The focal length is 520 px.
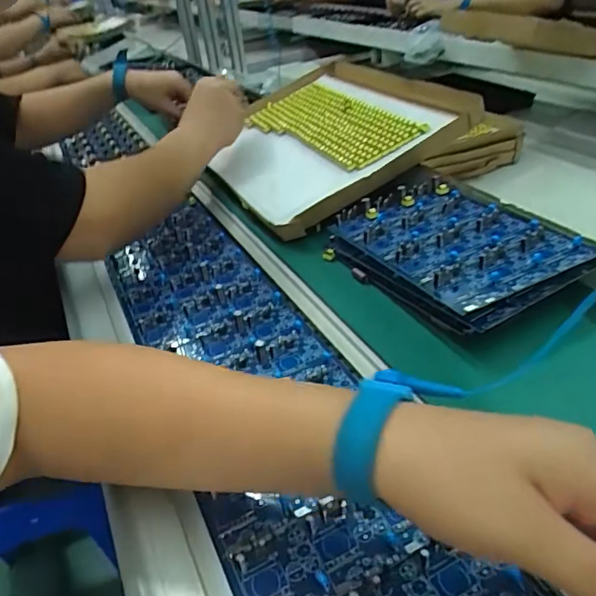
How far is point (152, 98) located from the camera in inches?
33.80

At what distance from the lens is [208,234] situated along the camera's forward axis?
603 millimetres

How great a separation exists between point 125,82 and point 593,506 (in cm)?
86.9

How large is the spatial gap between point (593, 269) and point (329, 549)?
283 mm

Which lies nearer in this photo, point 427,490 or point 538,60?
point 427,490

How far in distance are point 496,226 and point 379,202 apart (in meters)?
0.115

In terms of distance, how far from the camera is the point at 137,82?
0.834 m

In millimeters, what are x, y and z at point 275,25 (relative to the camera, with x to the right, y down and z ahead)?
(-80, -959, 1821)

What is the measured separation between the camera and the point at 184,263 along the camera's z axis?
55.7 cm

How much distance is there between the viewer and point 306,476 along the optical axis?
25.0 centimetres

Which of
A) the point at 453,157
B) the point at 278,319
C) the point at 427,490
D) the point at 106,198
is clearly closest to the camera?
the point at 427,490

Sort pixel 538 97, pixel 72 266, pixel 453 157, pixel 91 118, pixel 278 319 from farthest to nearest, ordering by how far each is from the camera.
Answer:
pixel 538 97
pixel 91 118
pixel 453 157
pixel 72 266
pixel 278 319

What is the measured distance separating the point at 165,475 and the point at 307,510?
0.292 feet

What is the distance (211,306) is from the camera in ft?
1.603

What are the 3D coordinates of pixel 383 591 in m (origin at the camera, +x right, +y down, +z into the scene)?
(0.044, 0.151, 0.267)

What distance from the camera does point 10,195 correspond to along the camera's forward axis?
0.494 meters

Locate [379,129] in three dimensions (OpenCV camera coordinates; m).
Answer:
(0.097, -0.201, 0.620)

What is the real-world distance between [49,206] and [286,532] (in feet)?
1.226

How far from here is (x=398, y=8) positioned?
56.02 inches

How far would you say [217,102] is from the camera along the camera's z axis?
686mm

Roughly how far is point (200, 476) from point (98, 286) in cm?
32.4

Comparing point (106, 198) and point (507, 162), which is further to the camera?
point (507, 162)

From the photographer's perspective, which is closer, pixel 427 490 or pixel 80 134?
pixel 427 490
